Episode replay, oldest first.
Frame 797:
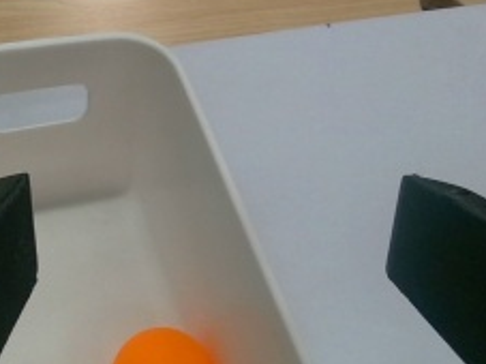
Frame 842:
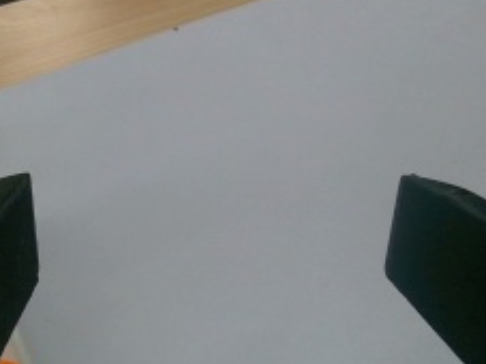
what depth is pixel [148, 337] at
~9 inches.
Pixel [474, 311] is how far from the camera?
~3 inches.
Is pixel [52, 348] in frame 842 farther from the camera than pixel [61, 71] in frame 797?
Yes.
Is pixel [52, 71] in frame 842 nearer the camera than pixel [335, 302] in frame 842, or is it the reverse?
Pixel [335, 302] in frame 842.
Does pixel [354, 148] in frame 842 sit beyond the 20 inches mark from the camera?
No.
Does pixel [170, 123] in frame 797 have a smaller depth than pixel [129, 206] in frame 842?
Yes.
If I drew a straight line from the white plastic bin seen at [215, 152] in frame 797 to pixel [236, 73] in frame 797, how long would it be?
~7 inches.
